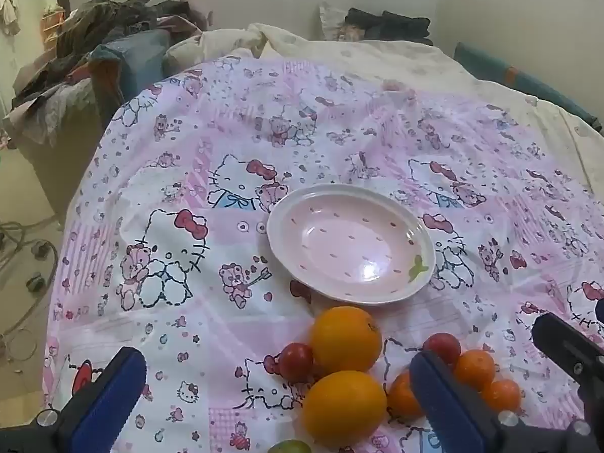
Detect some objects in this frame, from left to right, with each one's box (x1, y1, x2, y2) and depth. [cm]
- pink plate: [267, 184, 435, 305]; 37.2 cm
- large orange fruit: [302, 371, 387, 449]; 19.0 cm
- large orange fruit: [310, 307, 382, 373]; 23.3 cm
- white plastic bag: [319, 2, 348, 42]; 124.4 cm
- black folded cloth: [345, 8, 433, 46]; 118.1 cm
- large orange fruit: [387, 370, 423, 420]; 21.9 cm
- large orange fruit: [454, 349, 495, 392]; 22.8 cm
- large orange fruit: [481, 380, 521, 413]; 19.8 cm

